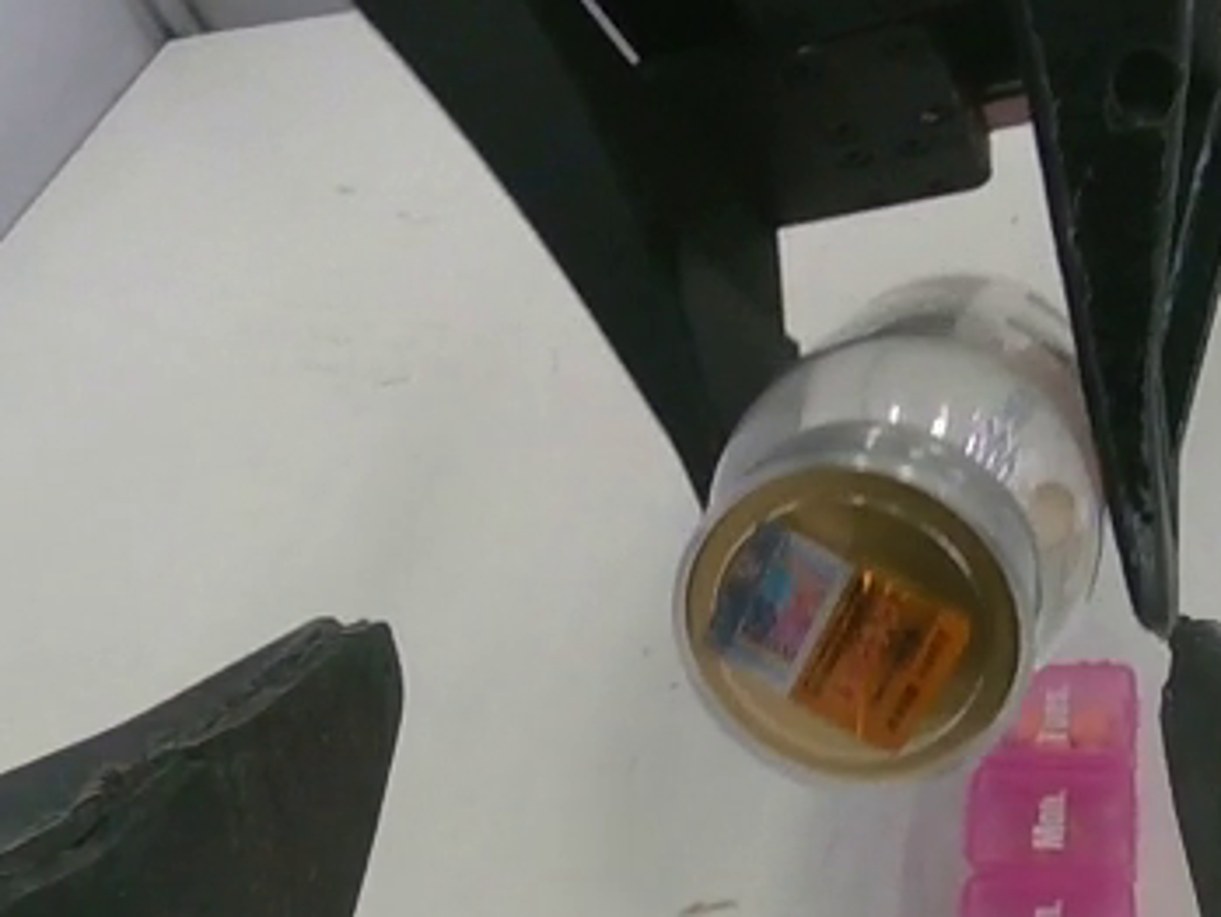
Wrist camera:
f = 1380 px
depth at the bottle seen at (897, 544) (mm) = 144
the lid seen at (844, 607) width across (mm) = 37
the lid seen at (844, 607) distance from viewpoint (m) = 0.147
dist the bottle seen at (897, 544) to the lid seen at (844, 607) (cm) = 0.9
